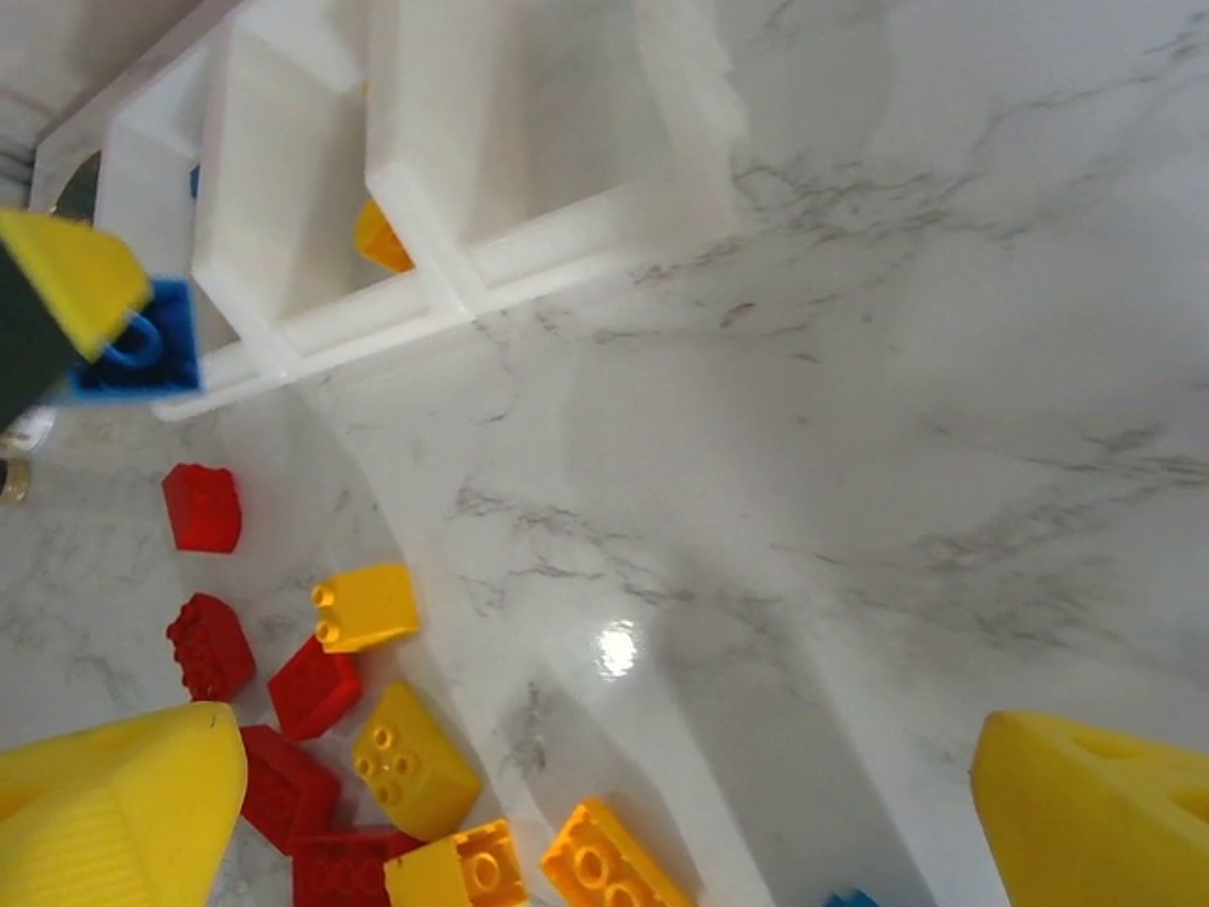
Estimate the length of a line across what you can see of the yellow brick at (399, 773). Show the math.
True span ≈ 3.5 cm
Endpoints: (374, 794), (445, 739)
Apparent span = √((445 - 374)² + (794 - 739)²) = 90 px
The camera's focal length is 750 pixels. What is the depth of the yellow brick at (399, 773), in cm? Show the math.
Depth = focal length × true span / apparent span = 750 × 3.5 / 90 = 29.2 cm
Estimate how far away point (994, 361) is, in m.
0.229
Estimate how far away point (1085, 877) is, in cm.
7.4
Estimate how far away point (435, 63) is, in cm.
30.3
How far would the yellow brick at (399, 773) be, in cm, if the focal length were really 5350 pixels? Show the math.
Depth = focal length × true span / apparent span = 5350 × 3.5 / 90 = 208.1 cm
